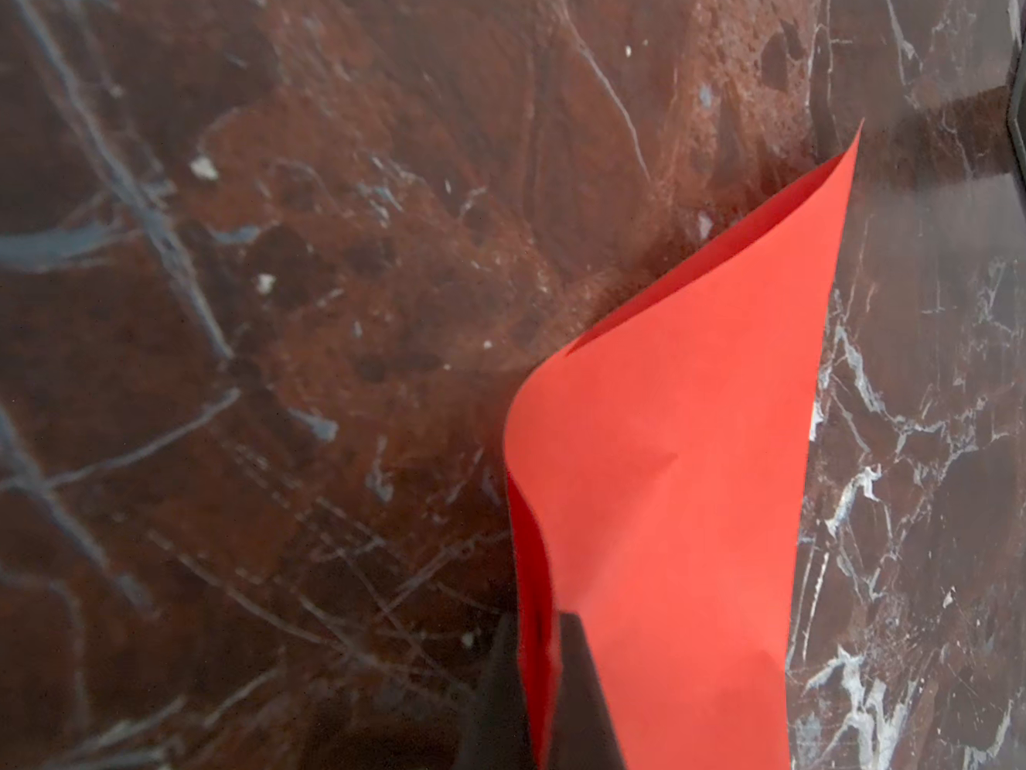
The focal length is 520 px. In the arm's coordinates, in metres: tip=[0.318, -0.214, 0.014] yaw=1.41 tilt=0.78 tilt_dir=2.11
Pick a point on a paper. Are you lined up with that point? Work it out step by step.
Paper: pixel (659, 424)
Spot straight below the gripper: (521, 625)
Gap right in the picture ≈ 0.033 m
Gap up in the picture ≈ 0.034 m
Picture right, in the arm's axes = (cos(yaw), sin(yaw)) = (cos(1.41), sin(1.41)) = (0.160, 0.987)
Picture up, in the arm's axes = (-sin(yaw), cos(yaw)) = (-0.987, 0.160)
Move = gap right × picture right + gap up × picture up = 0.033 × (0.160, 0.987) + 0.034 × (-0.987, 0.160) = (-0.028, 0.038) m
Target = tip + move = (0.318, -0.214) + (-0.028, 0.038) = (0.290, -0.176) m
Length of the move = √((-0.028)² + 0.038²) = 0.047 m
Lined up (within 0.02 m)? 0.047 ≥ 0.02, so no
